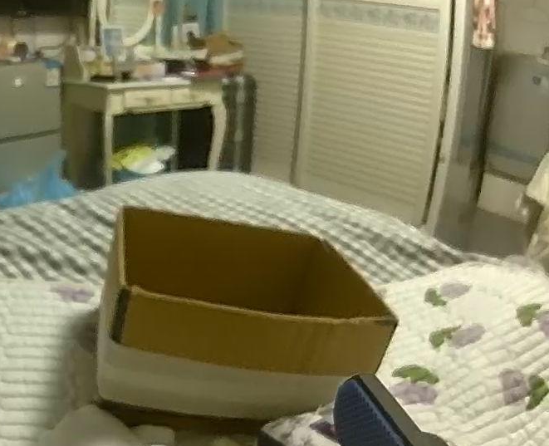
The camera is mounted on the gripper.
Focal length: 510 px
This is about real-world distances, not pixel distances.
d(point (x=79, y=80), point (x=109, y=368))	2.05 m
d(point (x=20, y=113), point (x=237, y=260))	1.58 m
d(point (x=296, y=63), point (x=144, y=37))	0.83 m
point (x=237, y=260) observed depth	0.51 m
